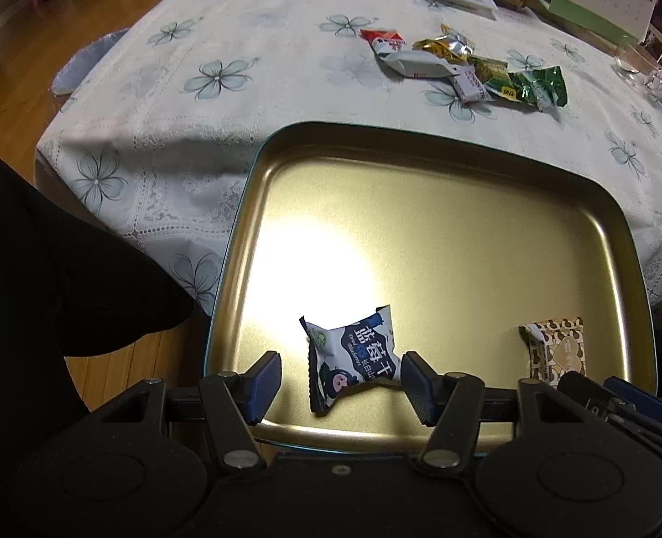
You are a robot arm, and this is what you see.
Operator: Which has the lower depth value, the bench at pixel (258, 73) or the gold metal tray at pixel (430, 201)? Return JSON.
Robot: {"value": "gold metal tray"}
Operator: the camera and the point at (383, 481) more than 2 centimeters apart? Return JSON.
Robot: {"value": true}
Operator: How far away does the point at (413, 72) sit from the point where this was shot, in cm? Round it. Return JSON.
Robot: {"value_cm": 30}
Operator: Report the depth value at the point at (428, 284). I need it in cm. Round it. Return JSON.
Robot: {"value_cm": 22}
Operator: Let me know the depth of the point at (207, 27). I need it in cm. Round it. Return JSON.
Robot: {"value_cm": 36}
